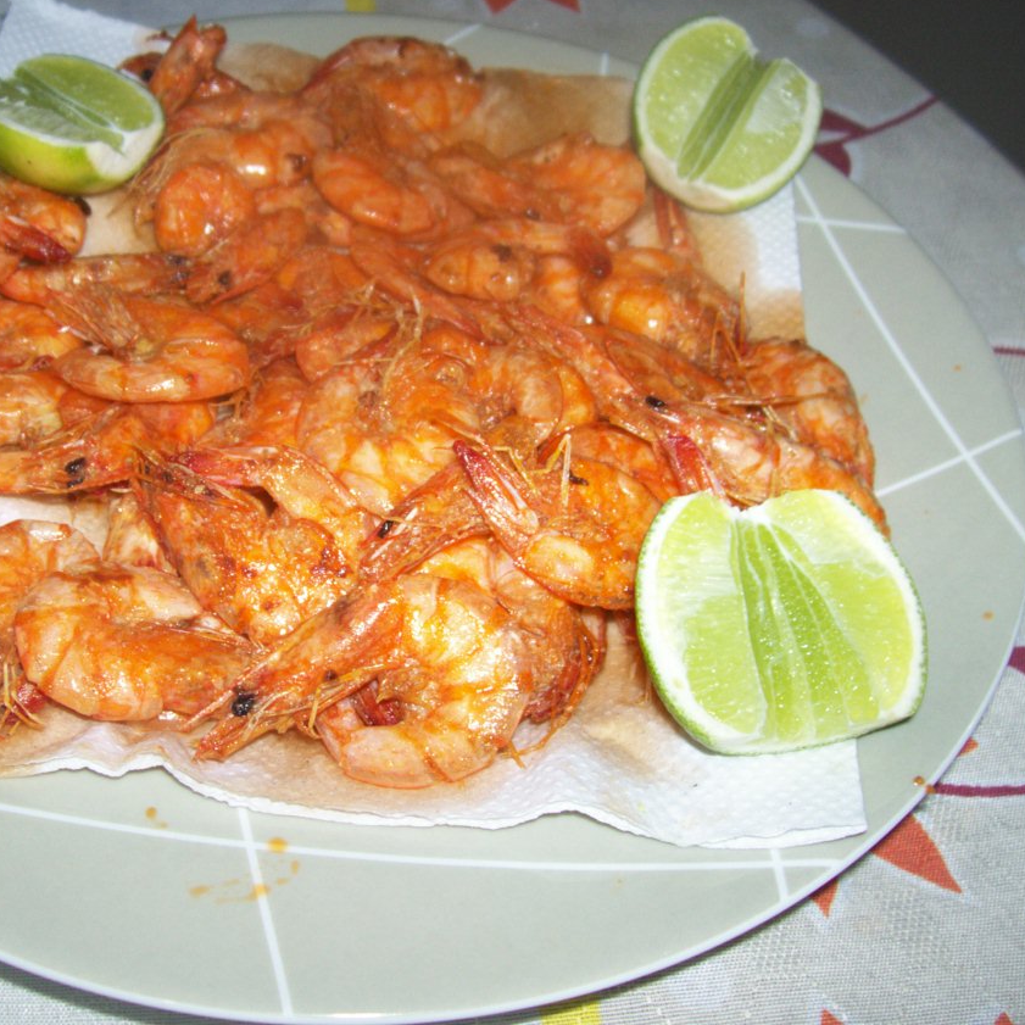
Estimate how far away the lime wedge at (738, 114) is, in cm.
35.4
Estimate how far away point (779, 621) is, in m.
0.241
